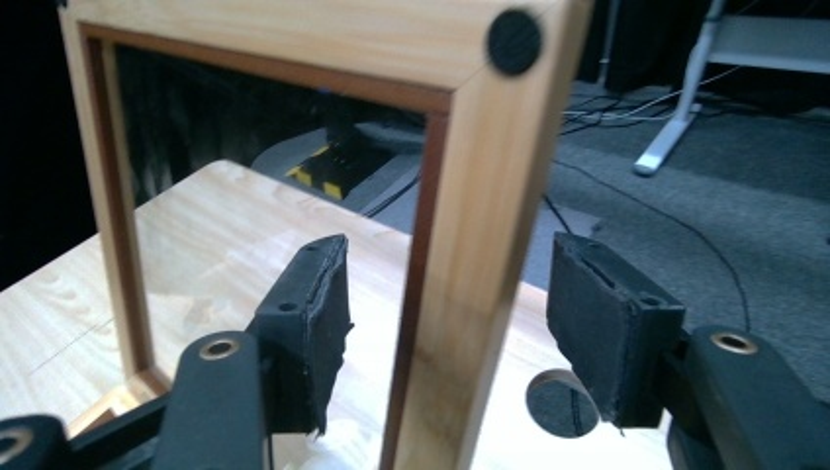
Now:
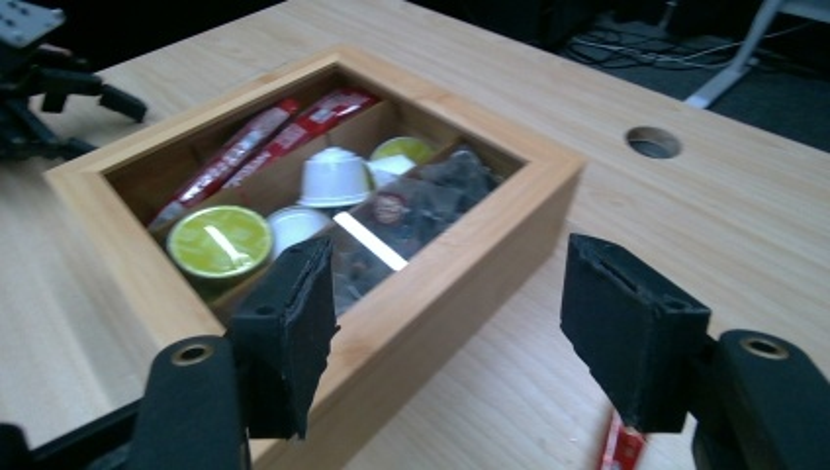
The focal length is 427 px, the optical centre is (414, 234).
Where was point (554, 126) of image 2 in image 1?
hidden
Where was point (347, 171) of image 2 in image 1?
out of view
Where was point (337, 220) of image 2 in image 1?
out of view
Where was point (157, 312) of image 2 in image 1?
out of view
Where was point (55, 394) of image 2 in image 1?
out of view
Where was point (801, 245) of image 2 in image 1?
out of view
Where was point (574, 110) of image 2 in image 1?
hidden
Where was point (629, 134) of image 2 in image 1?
[532, 383]
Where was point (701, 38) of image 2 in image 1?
[641, 89]
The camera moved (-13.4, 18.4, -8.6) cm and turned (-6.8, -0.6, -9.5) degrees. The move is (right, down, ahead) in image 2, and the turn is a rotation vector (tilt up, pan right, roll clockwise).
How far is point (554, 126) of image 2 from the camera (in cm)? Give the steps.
In image 1: hidden, so can't triangulate
Depth: about 41.6 cm
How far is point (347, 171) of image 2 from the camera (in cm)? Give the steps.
In image 1: out of view, so can't triangulate
Depth: about 27.2 cm
